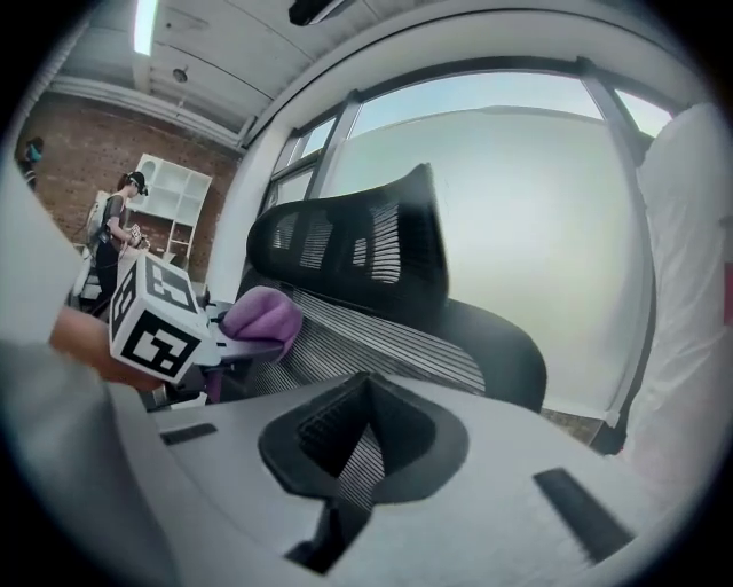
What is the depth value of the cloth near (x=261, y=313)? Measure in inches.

8.0 inches

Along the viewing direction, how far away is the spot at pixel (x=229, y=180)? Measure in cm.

192.3 centimetres

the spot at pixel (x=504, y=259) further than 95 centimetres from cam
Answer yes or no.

No

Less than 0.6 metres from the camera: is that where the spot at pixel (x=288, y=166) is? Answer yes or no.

No

